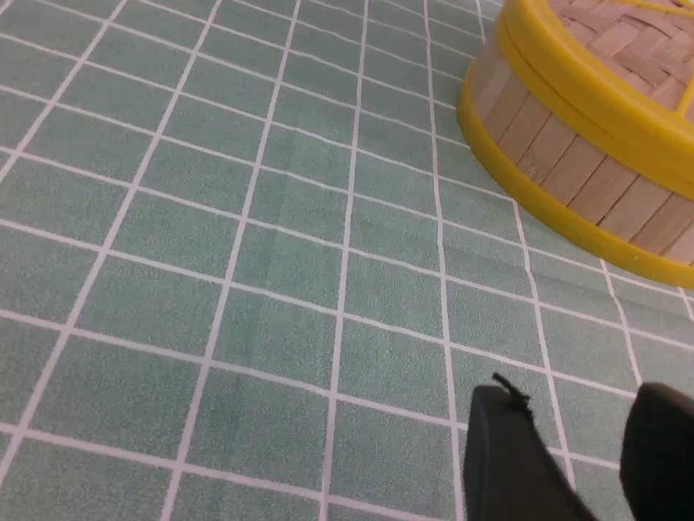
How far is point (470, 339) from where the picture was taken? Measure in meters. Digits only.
0.280
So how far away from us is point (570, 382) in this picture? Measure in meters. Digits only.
0.283
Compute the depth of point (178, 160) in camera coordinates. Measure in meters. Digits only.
0.294
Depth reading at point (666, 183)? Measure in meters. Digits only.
0.321
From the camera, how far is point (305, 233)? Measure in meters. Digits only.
0.290
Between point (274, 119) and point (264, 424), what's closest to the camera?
point (264, 424)
